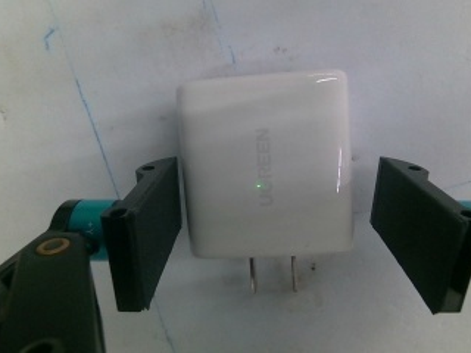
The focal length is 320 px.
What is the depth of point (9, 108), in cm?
11.5
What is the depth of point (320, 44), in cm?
10.5
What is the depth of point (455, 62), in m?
0.103
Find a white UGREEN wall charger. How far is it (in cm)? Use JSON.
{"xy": [265, 133], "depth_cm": 8.4}
